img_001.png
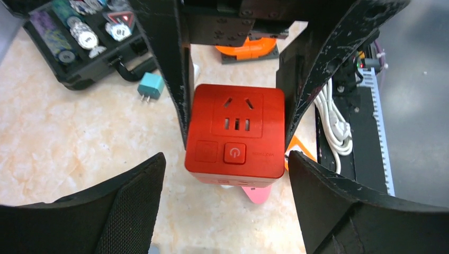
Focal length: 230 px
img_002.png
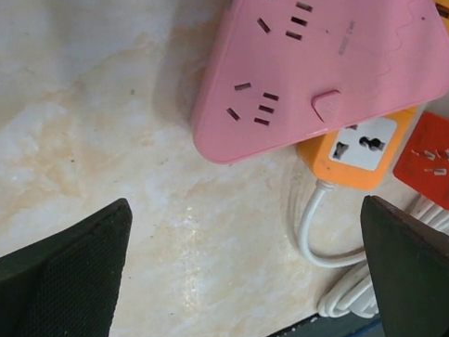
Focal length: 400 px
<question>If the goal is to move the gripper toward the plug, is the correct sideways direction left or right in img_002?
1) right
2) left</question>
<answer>1)</answer>
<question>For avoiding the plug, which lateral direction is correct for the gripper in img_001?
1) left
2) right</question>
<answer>2)</answer>
